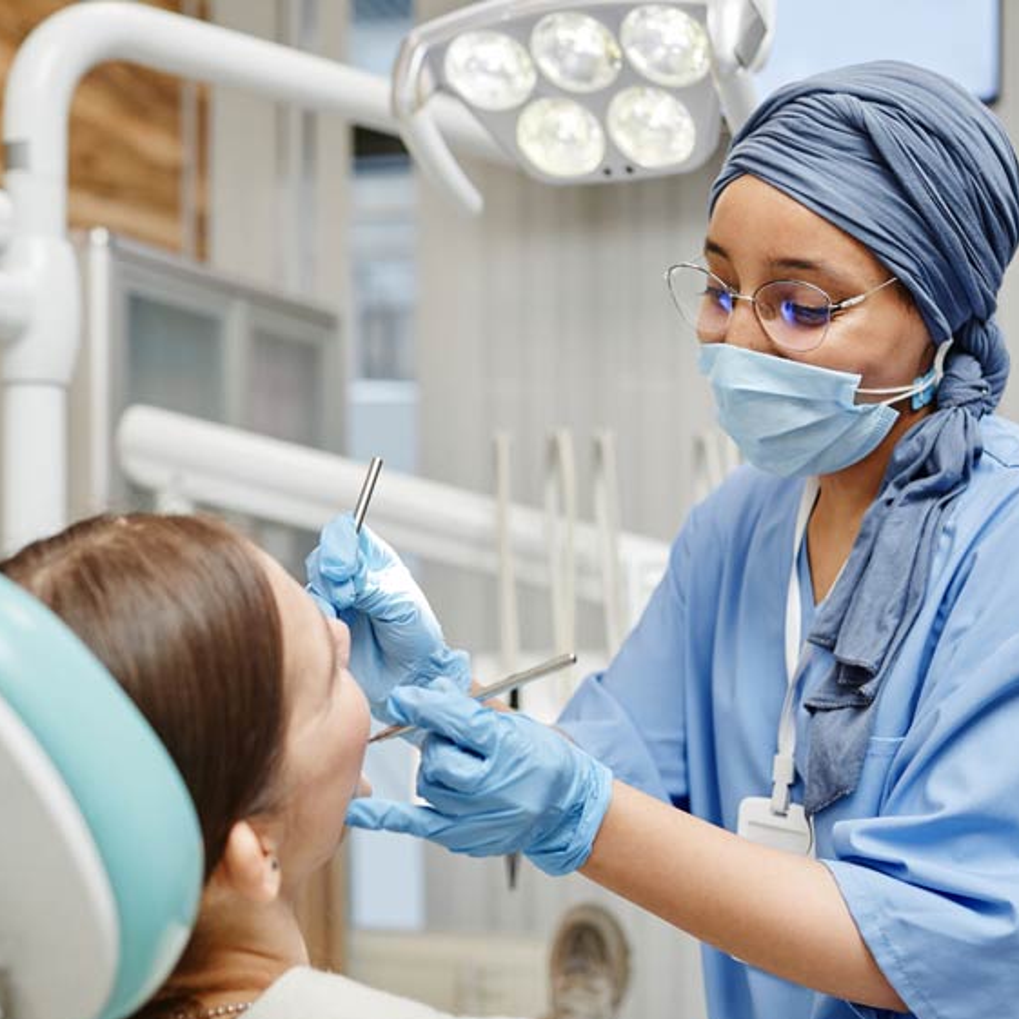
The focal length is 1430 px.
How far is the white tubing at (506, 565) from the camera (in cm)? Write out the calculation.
Edge pixels: (501, 430), (510, 670)
Physical span: about 35.1 cm
Span in pixels = sqrt((510 - 501)^2 + (670 - 430)^2) = 240 px
Depth = focal length * physical span / span in pixels = 1430 * 35.1 / 240 = 209.1 cm
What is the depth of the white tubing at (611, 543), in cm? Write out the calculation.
Edge pixels: (601, 432), (617, 650)
Physical span: about 32.3 cm
Span in pixels = sqrt((617 - 601)^2 + (650 - 432)^2) = 219 px
Depth = focal length * physical span / span in pixels = 1430 * 32.3 / 219 = 210.9 cm
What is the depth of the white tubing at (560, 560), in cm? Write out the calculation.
Edge pixels: (561, 428), (560, 693)
Physical span: about 39.4 cm
Span in pixels = sqrt((561 - 560)^2 + (693 - 428)^2) = 265 px
Depth = focal length * physical span / span in pixels = 1430 * 39.4 / 265 = 212.6 cm
